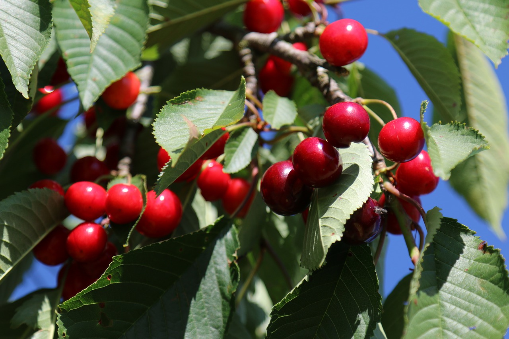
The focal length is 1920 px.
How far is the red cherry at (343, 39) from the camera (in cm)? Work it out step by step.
Opposite edges: (318, 41), (368, 41)
Actual span ≈ 2.2 cm
Span in the image = 368 - 318 = 50 px
Distance = focal length × actual span / span in the image = 1920 × 2.2 / 50 = 84.5 cm
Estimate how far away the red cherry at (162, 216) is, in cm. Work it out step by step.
Opposite edges: (152, 190), (153, 238)
Actual span ≈ 2.1 cm
Span in the image = √((153 - 152)² + (238 - 190)²) = 48 px
Distance = focal length × actual span / span in the image = 1920 × 2.1 / 48 = 84.0 cm
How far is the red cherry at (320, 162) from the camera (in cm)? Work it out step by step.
Opposite edges: (316, 136), (316, 187)
Actual span ≈ 2.2 cm
Span in the image = 187 - 136 = 51 px
Distance = focal length × actual span / span in the image = 1920 × 2.2 / 51 = 82.8 cm
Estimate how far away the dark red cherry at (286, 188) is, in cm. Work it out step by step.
Opposite edges: (269, 167), (302, 211)
Actual span ≈ 2.4 cm
Span in the image = √((302 - 269)² + (211 - 167)²) = 55 px
Distance = focal length × actual span / span in the image = 1920 × 2.4 / 55 = 83.8 cm
